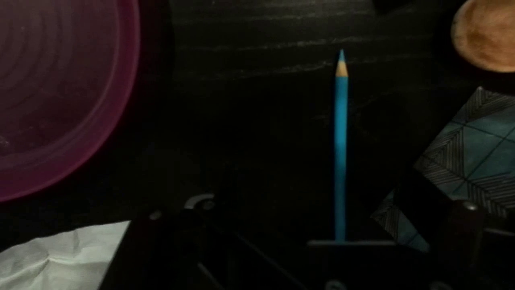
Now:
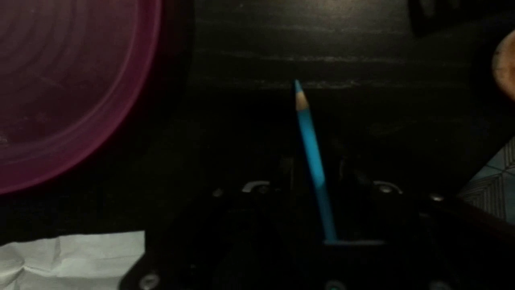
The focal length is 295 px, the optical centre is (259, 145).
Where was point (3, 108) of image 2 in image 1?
[9, 120]
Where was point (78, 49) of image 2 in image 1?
[69, 60]
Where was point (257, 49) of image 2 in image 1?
[233, 41]
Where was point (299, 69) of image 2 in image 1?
[274, 56]
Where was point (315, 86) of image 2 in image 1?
[290, 70]
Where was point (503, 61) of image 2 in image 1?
[460, 29]
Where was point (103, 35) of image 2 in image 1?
[90, 44]
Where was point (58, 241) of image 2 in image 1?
[75, 233]
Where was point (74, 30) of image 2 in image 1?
[62, 42]
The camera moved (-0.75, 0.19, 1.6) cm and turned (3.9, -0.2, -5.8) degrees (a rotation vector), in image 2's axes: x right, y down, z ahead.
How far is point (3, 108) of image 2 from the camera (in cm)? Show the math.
In image 1: (9, 120)
Lens distortion: small
With the camera's turn undone = (9, 120) rotated by (-3.9, 0.2, 5.8) degrees = (15, 115)
Disparity in x = 15 - 3 = 12 px
Pixels from centre = 15 - 259 = -244 px
Depth = (focal length * move right - pixels from centre * move ahead) / disparity = (295 * (-0.75) - (-244) * 1.6) / 12 = (-221.25 - (-390.4)) / 12 = 169.15 / 12 = 14.1 cm
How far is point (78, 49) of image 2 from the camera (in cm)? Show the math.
In image 1: (69, 60)
Lens distortion: small
With the camera's turn undone = (69, 60) rotated by (-3.9, 0.2, 5.8) degrees = (82, 63)
Disparity in y = 63 - 49 = 14 px
Pixels from centre = 63 - 145 = -82 px
Depth = (focal length * move down - pixels from centre * move ahead) / disparity = (295 * 0.19 - (-82) * 1.6) / 14 = (56.05 - (-131.2)) / 14 = 187.25 / 14 = 13.4 cm
